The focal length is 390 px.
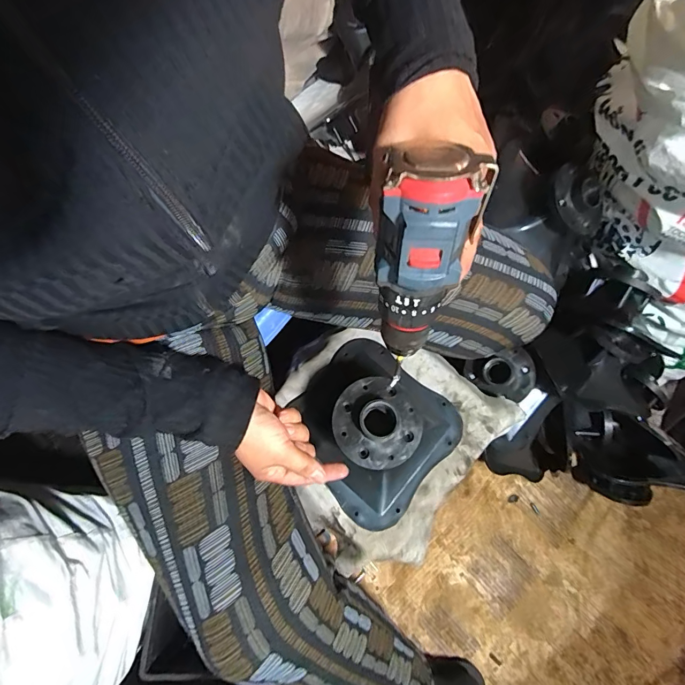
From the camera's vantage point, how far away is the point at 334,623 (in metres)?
0.399

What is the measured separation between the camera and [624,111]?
45.8 cm

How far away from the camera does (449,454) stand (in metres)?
0.492

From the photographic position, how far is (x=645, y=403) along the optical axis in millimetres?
597

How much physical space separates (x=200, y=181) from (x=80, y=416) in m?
0.222

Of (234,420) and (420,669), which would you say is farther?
(420,669)

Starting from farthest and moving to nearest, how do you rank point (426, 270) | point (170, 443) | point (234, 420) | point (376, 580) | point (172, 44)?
point (376, 580)
point (170, 443)
point (234, 420)
point (426, 270)
point (172, 44)

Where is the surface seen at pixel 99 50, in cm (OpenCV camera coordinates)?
(-10.3, -12.4, 16.7)

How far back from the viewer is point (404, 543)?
461 mm

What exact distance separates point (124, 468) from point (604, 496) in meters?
0.776

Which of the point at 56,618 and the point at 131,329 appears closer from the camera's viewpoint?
the point at 131,329

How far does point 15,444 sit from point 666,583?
106.2cm

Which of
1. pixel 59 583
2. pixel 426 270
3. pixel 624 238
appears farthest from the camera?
pixel 624 238

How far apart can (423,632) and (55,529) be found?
0.566 m

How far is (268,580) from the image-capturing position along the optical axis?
14.12 inches

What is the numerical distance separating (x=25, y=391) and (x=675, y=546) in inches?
36.28

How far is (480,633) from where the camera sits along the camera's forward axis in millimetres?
643

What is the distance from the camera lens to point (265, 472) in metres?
0.372

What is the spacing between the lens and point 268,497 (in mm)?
394

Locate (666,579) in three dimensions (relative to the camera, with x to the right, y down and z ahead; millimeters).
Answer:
(524, 384, 637)

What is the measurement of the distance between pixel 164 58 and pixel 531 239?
52.1 centimetres

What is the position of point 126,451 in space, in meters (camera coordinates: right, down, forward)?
(-0.202, 0.102, 0.369)
